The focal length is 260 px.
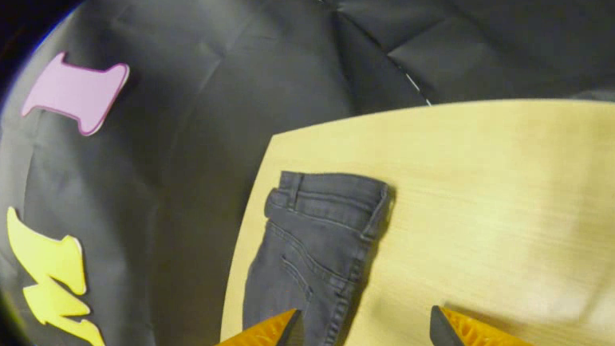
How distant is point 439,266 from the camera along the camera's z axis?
0.133 m

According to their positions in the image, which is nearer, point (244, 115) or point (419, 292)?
point (419, 292)

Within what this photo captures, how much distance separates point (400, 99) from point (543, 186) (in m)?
0.627

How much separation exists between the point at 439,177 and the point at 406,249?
0.063 meters

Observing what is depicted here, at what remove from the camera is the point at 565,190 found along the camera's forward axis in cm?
8.0

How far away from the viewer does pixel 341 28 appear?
1.784 ft

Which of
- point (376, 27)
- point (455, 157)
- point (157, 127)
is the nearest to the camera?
point (455, 157)

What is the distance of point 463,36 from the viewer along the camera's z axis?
19.53 inches

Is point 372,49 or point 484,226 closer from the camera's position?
point 484,226

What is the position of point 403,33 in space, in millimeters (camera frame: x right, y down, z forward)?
(235, -459, 588)

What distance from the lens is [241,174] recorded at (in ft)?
1.787

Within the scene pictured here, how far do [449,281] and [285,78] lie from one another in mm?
543

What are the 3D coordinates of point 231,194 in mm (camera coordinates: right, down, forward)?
(-167, 47, 541)

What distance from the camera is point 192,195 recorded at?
1.657ft

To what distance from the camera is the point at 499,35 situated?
1.352ft

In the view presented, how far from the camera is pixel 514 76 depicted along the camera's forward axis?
44.6 centimetres

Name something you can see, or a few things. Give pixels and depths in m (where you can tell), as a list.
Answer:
- jeans [313,249]
- tabletop [530,202]: 0.098 m

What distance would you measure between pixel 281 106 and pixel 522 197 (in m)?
0.513
